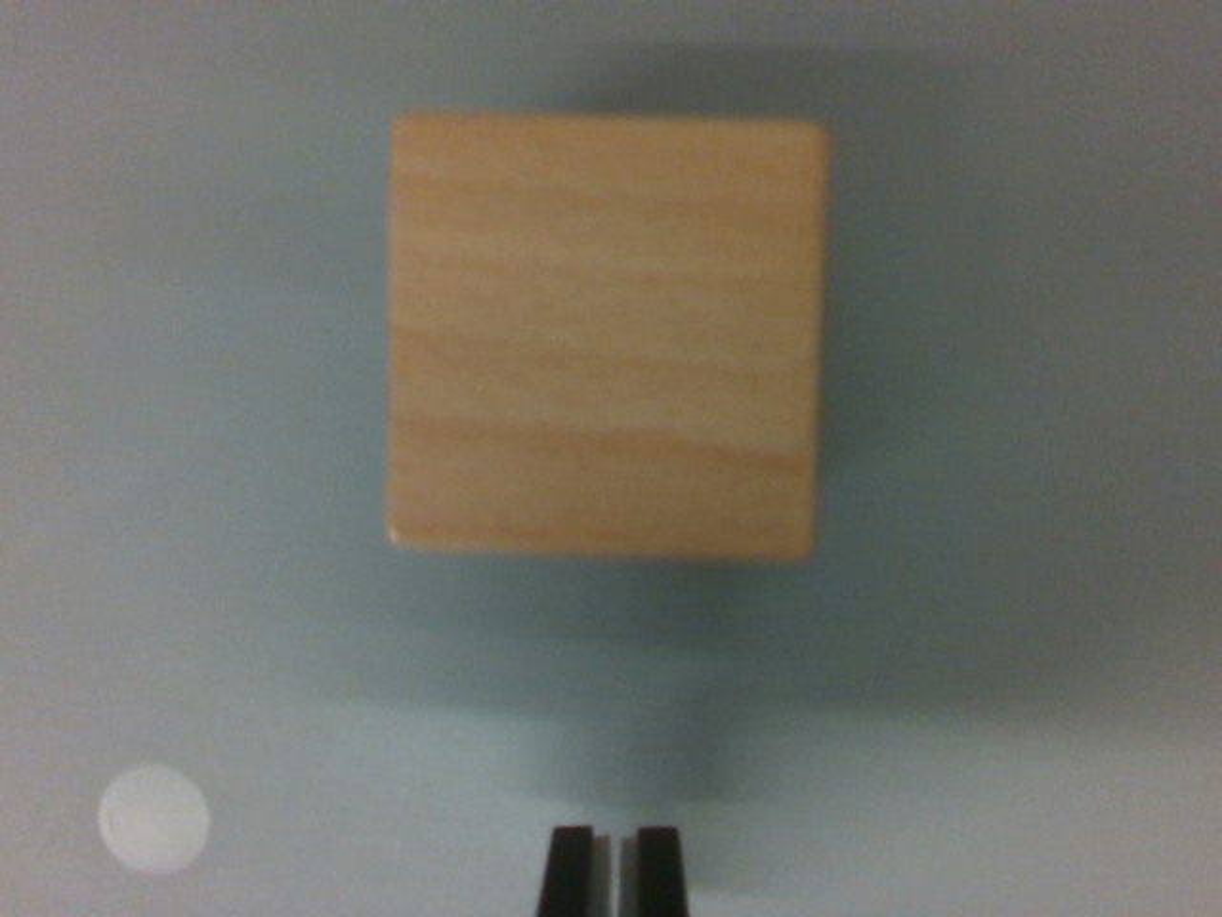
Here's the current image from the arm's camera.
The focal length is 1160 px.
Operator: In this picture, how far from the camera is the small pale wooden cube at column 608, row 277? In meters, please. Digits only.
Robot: 0.118
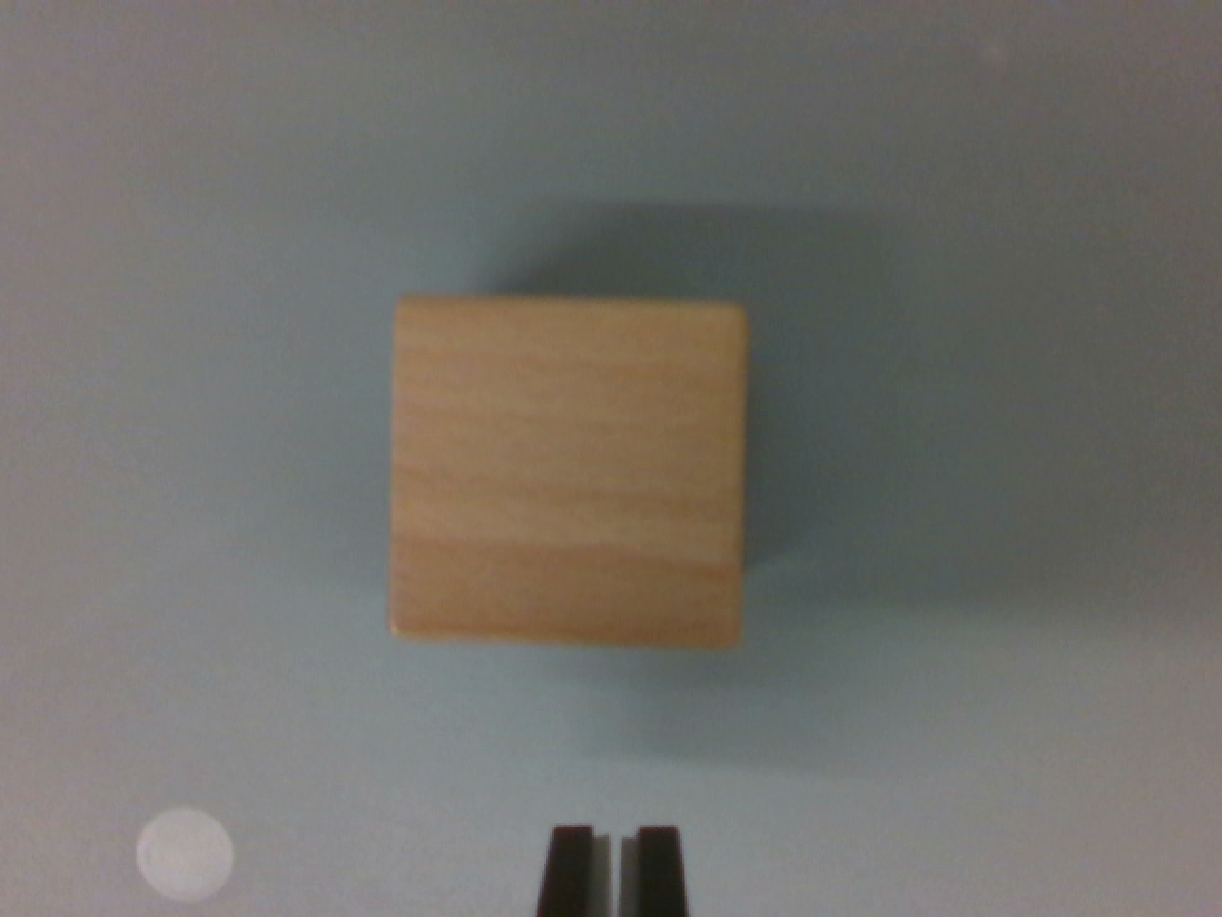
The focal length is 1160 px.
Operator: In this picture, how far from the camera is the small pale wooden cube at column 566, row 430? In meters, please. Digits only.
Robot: 0.145
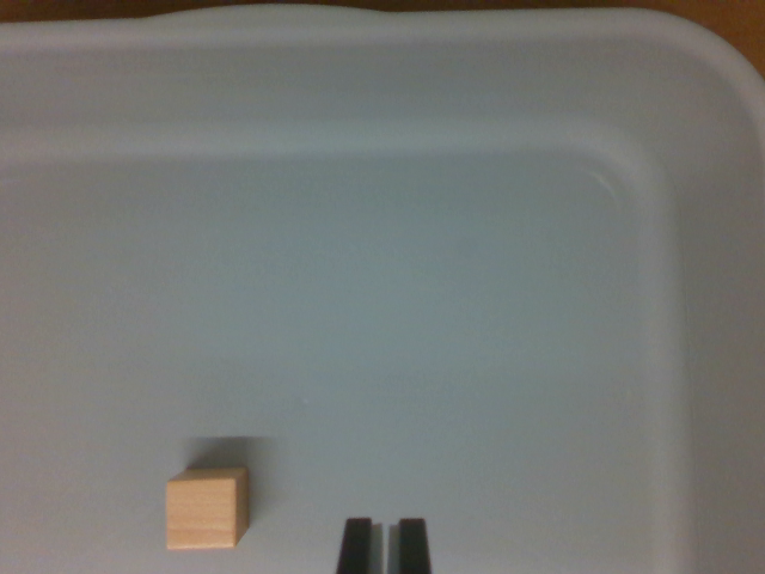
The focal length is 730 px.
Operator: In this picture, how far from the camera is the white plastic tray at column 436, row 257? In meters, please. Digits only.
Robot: 0.519
